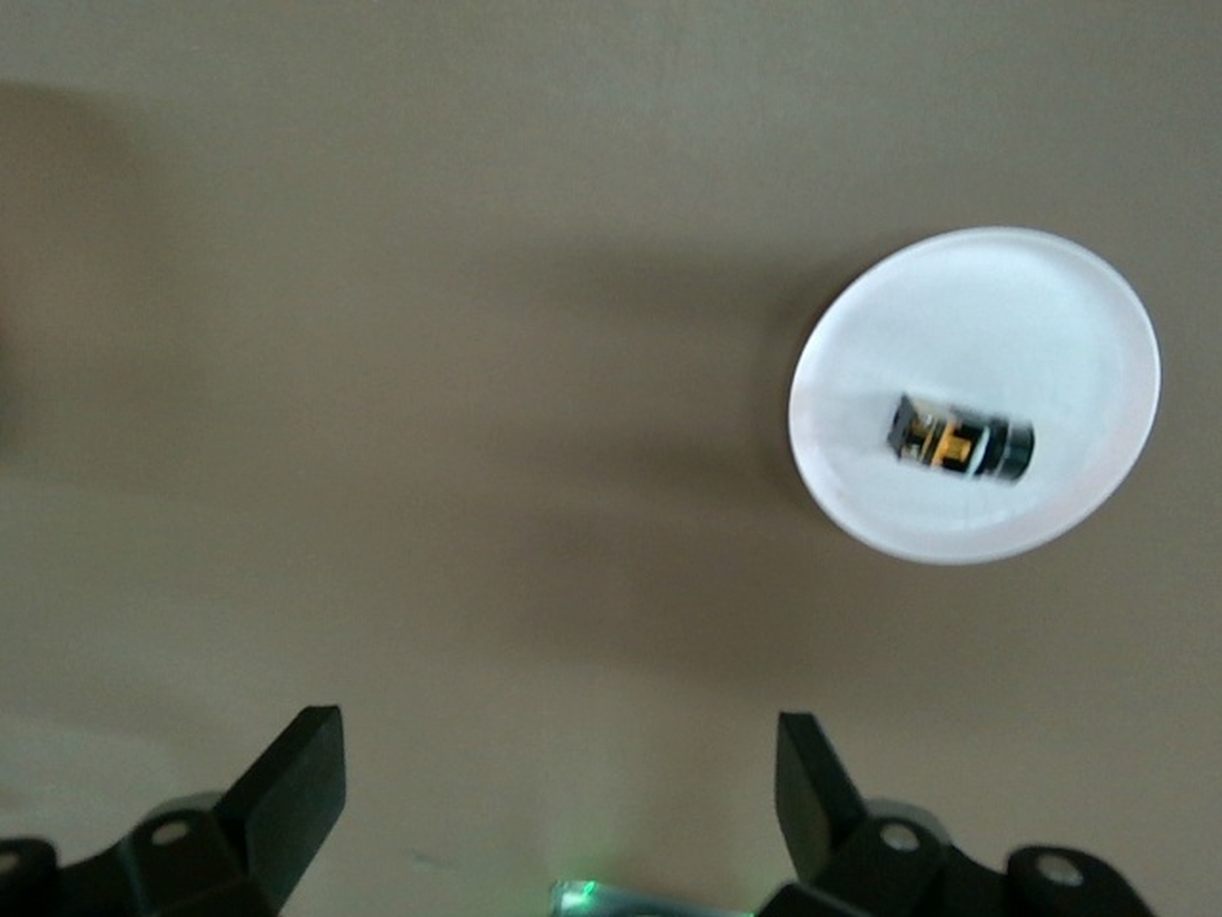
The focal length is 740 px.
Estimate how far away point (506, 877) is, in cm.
61.3
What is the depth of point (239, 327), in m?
0.458
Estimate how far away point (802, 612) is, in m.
0.474
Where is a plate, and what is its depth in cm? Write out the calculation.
Pixel: (999, 319)
Edges: (791, 395), (1158, 395)
Size in the image = 1158 − 791 = 367 px
Physical size ≈ 18.5 cm
Distance from the camera = focal length × physical size / size in the image = 740 × 18.5 / 367 = 37.3 cm
